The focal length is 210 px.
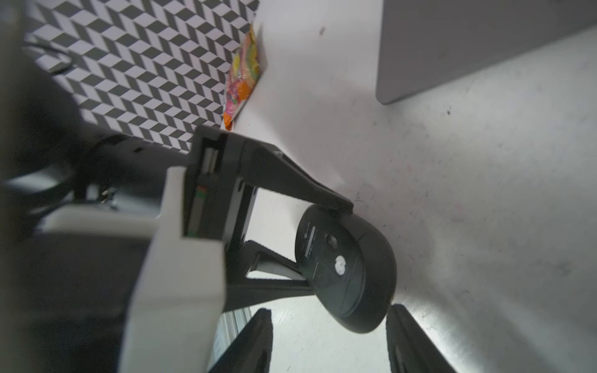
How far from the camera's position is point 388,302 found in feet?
0.373

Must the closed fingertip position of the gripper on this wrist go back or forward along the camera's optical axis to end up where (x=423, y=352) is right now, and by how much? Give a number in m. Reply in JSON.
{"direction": "back", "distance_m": 0.031}

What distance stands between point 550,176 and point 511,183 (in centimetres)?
1.2

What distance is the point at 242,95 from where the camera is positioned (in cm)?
37.2

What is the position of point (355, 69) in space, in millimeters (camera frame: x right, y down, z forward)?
(44, -98, 179)

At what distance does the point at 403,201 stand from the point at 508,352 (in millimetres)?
75

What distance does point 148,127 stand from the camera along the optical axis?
19.78 inches

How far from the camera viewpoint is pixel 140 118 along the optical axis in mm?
487

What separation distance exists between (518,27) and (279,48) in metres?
0.280

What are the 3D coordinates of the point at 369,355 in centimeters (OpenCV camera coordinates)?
(4.1, 9.6, 13.1)

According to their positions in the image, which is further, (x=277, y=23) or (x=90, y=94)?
(x=90, y=94)

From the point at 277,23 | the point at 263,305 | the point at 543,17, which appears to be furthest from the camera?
the point at 277,23

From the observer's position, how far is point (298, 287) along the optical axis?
14.6 cm

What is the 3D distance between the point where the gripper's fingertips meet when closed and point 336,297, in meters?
0.035

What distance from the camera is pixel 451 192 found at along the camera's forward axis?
0.364 feet

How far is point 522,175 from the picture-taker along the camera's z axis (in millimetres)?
92

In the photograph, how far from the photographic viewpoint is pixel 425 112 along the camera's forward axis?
0.128 metres

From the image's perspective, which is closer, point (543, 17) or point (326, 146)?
point (543, 17)

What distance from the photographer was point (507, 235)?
0.093 m

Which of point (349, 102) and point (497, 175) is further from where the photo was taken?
point (349, 102)

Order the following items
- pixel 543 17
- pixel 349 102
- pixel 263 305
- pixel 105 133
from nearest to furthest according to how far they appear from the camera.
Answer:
pixel 543 17, pixel 105 133, pixel 349 102, pixel 263 305

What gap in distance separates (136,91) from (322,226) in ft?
1.796

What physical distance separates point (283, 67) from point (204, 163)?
0.232 metres

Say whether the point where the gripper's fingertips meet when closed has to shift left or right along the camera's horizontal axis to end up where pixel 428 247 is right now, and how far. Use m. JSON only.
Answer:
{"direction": "right", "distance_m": 0.063}

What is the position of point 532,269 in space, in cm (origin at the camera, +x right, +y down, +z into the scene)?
(9.4, 3.0, 8.6)

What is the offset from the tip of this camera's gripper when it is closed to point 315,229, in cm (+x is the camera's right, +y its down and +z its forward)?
(0.3, -2.6, 5.3)

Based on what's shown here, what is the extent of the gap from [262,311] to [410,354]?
0.053 meters
